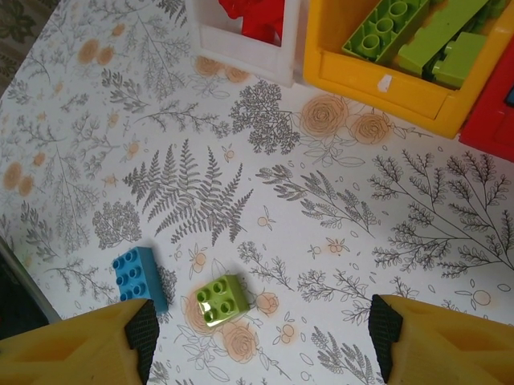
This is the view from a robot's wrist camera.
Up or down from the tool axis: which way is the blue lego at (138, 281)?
down
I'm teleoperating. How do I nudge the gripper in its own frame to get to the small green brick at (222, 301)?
left 1.2 inches / down 4.3 inches / forward 4.6 inches
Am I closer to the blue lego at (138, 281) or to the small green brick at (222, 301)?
the small green brick
